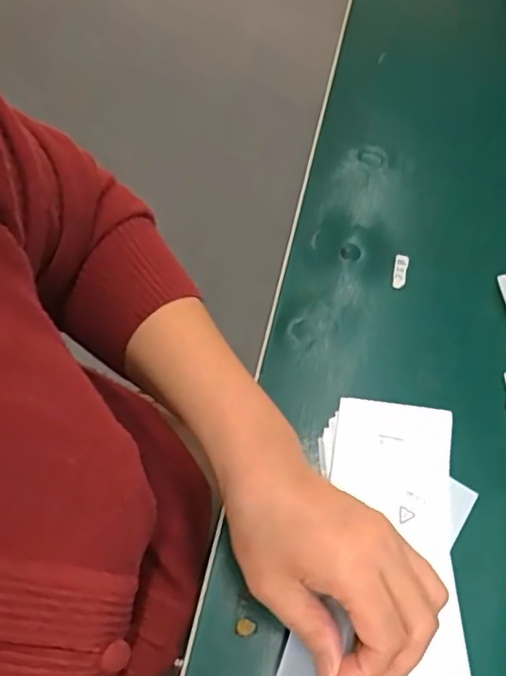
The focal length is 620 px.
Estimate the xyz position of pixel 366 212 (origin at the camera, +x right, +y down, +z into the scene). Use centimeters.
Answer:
(9.2, -9.7, 48.5)

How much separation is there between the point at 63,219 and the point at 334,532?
0.213 metres

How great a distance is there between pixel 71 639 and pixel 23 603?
2.6cm

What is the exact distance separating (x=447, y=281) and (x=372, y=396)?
11.5 centimetres

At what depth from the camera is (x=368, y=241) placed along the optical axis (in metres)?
0.472

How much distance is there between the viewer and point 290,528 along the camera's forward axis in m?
0.289

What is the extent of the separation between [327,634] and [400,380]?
0.181 metres

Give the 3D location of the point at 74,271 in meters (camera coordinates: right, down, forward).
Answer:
(-0.093, -0.035, 0.369)

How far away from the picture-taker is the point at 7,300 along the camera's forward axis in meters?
0.261

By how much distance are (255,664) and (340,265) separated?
0.909 feet

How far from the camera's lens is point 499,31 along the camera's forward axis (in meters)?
0.637

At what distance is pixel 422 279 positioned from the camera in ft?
1.498

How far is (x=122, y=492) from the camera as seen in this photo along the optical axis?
0.264 m

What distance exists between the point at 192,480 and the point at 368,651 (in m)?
0.208

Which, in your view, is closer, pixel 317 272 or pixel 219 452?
pixel 219 452

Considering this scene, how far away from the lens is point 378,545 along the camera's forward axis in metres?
0.282

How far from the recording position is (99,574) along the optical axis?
0.810 feet

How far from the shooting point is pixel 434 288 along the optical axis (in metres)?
0.452

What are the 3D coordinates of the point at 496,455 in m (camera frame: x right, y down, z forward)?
(0.166, 0.080, 0.392)
